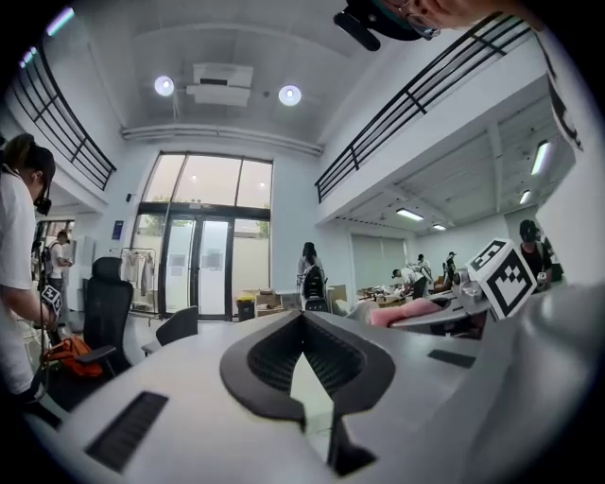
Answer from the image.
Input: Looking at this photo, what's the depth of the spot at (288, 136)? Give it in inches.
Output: 154.2 inches.
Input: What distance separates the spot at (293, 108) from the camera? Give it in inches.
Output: 128.6 inches.
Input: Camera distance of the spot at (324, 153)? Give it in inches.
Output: 155.2 inches.
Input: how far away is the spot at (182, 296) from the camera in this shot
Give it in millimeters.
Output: 2521 millimeters.
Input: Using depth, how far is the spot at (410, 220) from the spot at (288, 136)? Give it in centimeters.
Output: 491.2 centimeters.
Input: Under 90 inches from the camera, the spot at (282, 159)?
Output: Nope.
